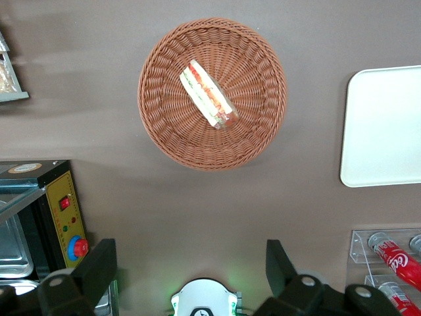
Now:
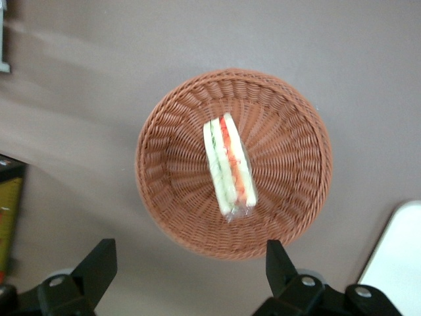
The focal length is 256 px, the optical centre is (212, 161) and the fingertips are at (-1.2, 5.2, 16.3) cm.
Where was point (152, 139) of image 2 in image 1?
[147, 101]
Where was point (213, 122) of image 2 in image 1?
[185, 70]
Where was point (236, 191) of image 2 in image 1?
[216, 108]
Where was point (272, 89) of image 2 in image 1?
[214, 27]
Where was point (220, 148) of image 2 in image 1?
[195, 85]
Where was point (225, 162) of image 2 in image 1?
[203, 93]
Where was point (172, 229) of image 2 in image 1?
[188, 160]
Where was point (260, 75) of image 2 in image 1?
[202, 20]
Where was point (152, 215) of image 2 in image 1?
[171, 155]
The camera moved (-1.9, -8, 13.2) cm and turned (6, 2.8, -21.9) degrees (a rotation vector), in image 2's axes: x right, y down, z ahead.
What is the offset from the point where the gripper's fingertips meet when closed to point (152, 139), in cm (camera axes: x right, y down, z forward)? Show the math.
Same point in image 1: (147, 101)
Lens distortion: small
Corrected for the turn = (147, 101) rotated by (-6, -2.8, 21.9) degrees = (157, 106)
Parallax in y = 106 - 139 = -33 px
Pixels from centre = 106 - 161 = -55 px
Depth = (focal length * move down - pixels from centre * move ahead) / parallax = (256 * (-8) - (-55) * 13.2) / (-33) = (-2048 - (-726)) / (-33) = -1322 / (-33) = 40.1 cm
Right of the camera = (x - centre x) * depth / focal length = (152 - 212) * 40.1 / 256 = -9.4 cm
Down from the camera = (y - centre y) * depth / focal length = (139 - 161) * 40.1 / 256 = -3.4 cm
From the fingertips = (right, down, depth) - fingertips = (-9.4, -3.4, 40.1) - (-1.2, 5.2, 16.3) = (-8.2, -8.6, 23.8) cm
Is that point where the fingertips would close? no
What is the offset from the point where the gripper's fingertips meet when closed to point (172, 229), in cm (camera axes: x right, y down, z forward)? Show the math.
Same point in image 1: (188, 160)
Lens distortion: small
Corrected for the turn = (188, 160) rotated by (-6, -2.8, 21.9) degrees = (173, 175)
Parallax in y = 175 - 229 = -54 px
Pixels from centre = 175 - 161 = 14 px
Depth = (focal length * move down - pixels from centre * move ahead) / parallax = (256 * (-8) - 14 * 13.2) / (-54) = (-2048 - 184.8) / (-54) = -2232.8 / (-54) = 41.3 cm
Right of the camera = (x - centre x) * depth / focal length = (172 - 212) * 41.3 / 256 = -6.5 cm
Down from the camera = (y - centre y) * depth / focal length = (229 - 161) * 41.3 / 256 = 11.0 cm
From the fingertips = (right, down, depth) - fingertips = (-6.5, 11.0, 41.3) - (-1.2, 5.2, 16.3) = (-5.3, 5.8, 25.0) cm
Is that point where the fingertips would close? no
